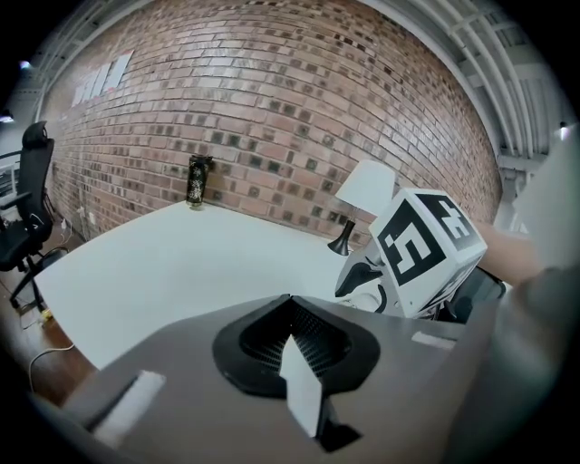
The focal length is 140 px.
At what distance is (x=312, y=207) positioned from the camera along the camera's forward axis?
0.603 meters

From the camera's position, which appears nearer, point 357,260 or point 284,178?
point 357,260

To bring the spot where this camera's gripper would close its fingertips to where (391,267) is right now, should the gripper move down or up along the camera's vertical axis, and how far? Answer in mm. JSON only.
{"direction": "up", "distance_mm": 23}

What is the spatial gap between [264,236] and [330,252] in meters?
0.264

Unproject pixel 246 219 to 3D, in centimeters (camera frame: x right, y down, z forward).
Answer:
(-17.4, -4.3, 54.6)

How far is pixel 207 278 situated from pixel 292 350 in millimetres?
189

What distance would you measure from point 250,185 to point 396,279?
0.573 meters

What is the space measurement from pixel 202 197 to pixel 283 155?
0.374 m

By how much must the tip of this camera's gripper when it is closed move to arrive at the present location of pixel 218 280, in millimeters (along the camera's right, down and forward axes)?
(-141, 42, 123)

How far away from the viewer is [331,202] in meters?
0.600

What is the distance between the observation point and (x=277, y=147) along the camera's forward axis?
0.503 metres

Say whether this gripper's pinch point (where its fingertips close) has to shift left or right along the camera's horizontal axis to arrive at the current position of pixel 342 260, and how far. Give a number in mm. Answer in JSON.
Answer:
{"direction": "right", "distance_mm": 192}

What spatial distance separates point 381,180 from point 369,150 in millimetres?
246

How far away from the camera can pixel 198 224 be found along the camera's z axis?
380mm

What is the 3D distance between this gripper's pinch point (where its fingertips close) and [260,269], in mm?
211

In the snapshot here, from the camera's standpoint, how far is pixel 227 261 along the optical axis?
28.9 cm

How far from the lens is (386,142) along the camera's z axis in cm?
50.7

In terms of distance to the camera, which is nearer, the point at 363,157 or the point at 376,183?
the point at 376,183

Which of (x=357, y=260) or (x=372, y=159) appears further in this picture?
(x=372, y=159)

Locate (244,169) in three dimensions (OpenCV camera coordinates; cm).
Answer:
(-18.7, -25.1, 52.6)

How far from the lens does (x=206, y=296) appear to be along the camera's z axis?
19.1 centimetres

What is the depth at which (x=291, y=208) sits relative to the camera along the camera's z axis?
59.9 cm

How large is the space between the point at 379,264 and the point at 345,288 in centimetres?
8.3

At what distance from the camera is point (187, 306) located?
6.33 inches

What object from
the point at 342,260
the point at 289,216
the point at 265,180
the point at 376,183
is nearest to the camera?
the point at 376,183

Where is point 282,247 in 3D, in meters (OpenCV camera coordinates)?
(-0.023, 0.057, 0.434)

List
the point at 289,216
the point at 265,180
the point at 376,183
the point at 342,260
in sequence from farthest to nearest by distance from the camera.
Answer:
the point at 289,216
the point at 265,180
the point at 342,260
the point at 376,183
